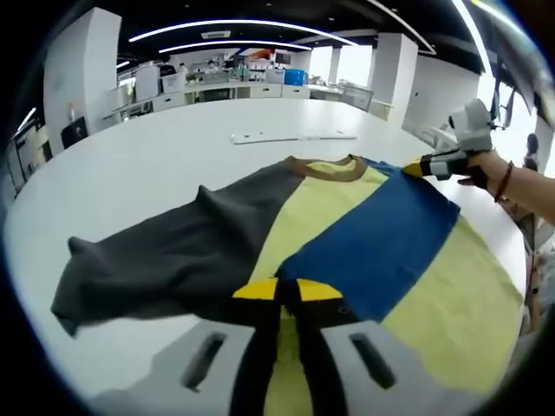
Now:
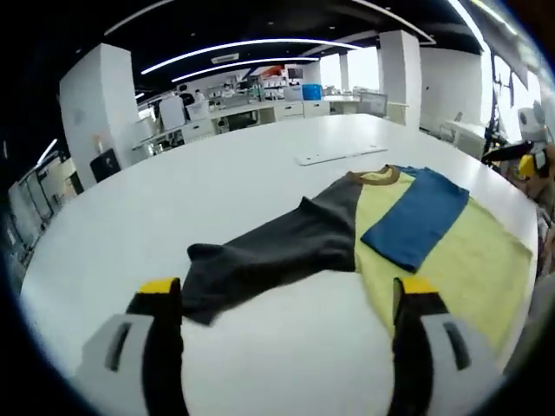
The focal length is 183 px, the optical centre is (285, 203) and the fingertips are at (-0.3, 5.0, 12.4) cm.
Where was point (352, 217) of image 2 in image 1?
[264, 227]
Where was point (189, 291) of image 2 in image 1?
[59, 293]
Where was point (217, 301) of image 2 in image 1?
[75, 312]
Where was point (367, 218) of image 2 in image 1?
[291, 233]
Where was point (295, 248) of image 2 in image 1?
[153, 267]
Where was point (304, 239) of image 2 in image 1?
[171, 257]
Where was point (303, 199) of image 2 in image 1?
[201, 190]
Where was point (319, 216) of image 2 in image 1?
[214, 218]
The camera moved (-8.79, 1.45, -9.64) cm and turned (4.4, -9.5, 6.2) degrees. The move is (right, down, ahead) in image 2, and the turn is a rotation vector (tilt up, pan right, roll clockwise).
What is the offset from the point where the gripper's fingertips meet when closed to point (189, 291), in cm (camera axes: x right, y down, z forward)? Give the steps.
Match in image 1: (59, 293)
Lens distortion: too large to triangulate
Estimated depth: about 17.1 cm
Right of the camera: about -10.9 cm
Down from the camera: about 10.0 cm
Offset = (right, down, depth) - fingertips = (-10.9, 10.0, 17.1) - (-0.3, 5.0, 12.4) = (-10.6, 5.0, 4.7) cm
Would closing now pinch that exact spot? no
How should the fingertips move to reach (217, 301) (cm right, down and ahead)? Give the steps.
Match in image 1: (75, 312)
Lens distortion: too large to triangulate
Estimated depth: about 16.8 cm
Right of the camera: about -7.3 cm
Down from the camera: about 10.5 cm
Offset = (right, down, depth) - fingertips = (-7.3, 10.5, 16.8) - (-0.3, 5.0, 12.4) = (-7.0, 5.5, 4.4) cm
Would closing now pinch that exact spot? no
